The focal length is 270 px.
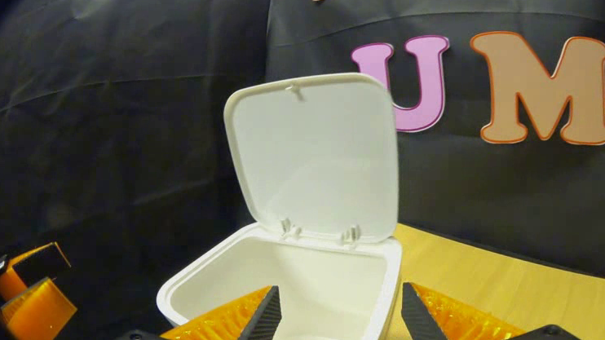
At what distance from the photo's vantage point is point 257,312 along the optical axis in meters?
0.112

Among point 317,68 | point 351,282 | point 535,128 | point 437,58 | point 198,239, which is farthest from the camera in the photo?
point 198,239

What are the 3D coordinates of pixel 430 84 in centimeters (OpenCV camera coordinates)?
(34.3, -28.2, 65.2)

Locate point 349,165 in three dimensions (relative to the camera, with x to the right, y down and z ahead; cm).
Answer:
(4.6, -0.6, 26.3)

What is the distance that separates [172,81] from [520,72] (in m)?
1.162

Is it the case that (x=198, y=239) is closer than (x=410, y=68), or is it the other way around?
(x=410, y=68)

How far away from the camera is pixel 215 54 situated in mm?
961

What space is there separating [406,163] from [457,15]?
0.541m

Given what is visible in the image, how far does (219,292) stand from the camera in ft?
0.876

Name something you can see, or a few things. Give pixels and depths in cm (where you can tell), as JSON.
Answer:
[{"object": "lid", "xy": [311, 154], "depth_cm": 27.4}, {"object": "table", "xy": [556, 299]}]

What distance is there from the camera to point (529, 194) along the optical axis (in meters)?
0.502

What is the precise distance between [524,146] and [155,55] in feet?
4.473

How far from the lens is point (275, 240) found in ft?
1.041

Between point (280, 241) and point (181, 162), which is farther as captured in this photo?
point (181, 162)

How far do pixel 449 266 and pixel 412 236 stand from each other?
19.8 cm

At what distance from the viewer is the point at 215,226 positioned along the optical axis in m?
1.199

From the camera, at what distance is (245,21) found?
1027 mm

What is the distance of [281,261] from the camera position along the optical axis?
326 millimetres
